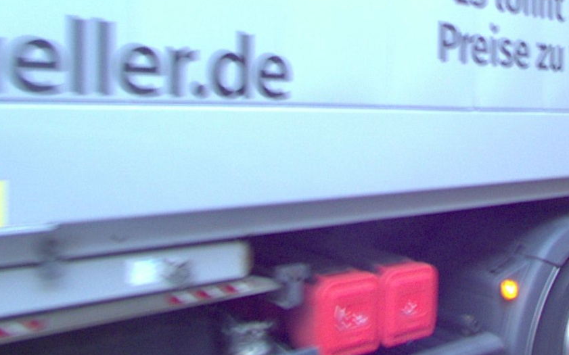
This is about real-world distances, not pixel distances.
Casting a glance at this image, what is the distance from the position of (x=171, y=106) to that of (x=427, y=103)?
924 millimetres

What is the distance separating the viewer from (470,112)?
224 centimetres

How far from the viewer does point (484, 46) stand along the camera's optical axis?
2.22m

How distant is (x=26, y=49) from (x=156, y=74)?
263 mm

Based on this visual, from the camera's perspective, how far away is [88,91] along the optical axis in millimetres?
1616

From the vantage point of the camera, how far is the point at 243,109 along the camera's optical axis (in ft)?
5.69

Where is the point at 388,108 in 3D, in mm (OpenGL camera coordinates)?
(321, 202, -2027)

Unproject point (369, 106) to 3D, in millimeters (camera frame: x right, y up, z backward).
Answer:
(242, 194, -1883)

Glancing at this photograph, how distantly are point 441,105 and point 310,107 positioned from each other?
1.97 feet

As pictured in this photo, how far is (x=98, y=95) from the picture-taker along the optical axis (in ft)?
4.80

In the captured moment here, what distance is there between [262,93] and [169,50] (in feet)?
0.82

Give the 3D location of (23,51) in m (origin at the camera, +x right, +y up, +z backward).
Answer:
(-0.54, 0.26, -1.49)

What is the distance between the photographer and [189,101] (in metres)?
1.73

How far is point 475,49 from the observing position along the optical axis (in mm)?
2116

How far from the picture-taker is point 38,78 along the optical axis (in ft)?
5.04

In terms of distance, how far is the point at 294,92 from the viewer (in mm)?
1783
